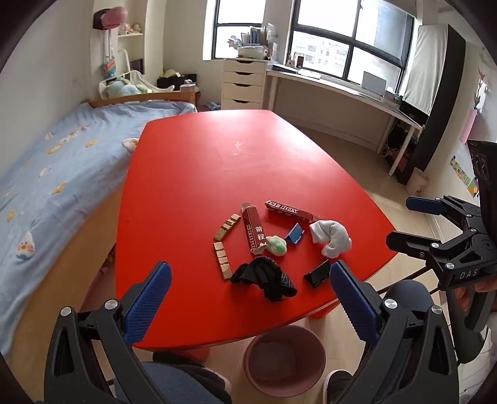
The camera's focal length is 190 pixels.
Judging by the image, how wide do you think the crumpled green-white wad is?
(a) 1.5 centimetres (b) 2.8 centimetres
b
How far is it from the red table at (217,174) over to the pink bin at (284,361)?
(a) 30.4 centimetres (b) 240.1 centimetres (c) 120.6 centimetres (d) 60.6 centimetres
d
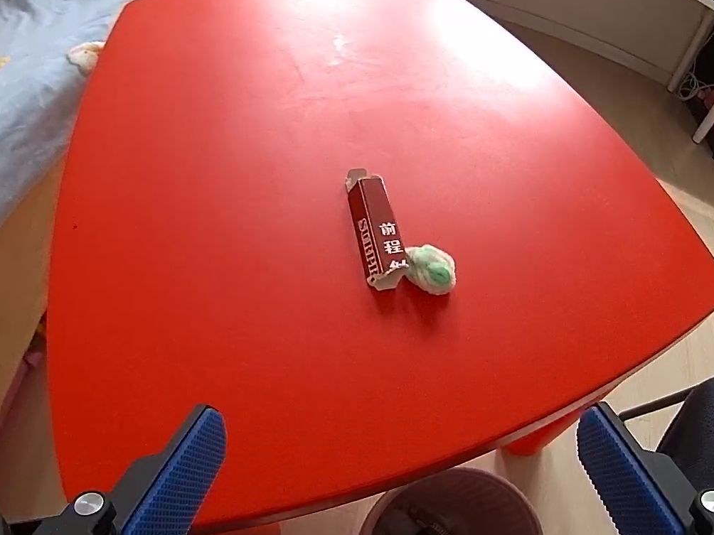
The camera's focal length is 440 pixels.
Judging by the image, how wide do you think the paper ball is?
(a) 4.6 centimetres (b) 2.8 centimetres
b
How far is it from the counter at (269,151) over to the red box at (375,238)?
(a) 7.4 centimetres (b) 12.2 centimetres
b
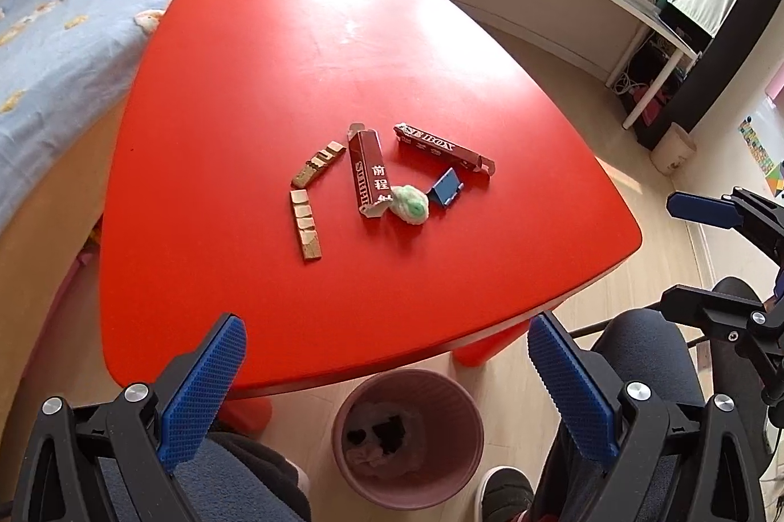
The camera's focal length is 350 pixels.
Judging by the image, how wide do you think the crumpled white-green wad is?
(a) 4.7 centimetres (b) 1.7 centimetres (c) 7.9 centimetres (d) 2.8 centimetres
d
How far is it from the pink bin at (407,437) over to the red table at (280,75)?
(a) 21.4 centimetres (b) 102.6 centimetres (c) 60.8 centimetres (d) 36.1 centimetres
c
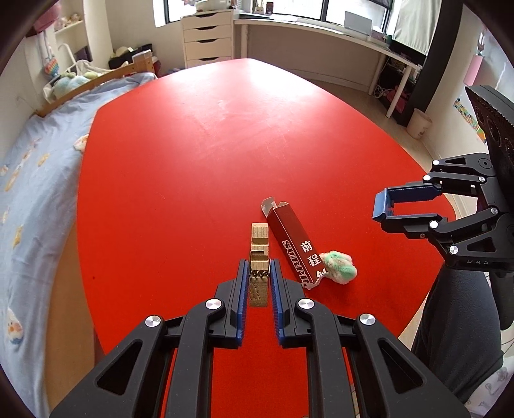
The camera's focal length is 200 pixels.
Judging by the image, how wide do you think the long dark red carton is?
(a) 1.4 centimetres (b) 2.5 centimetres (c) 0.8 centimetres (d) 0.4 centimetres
b
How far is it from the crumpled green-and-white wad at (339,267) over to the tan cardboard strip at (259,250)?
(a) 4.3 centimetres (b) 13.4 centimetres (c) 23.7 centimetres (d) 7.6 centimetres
d
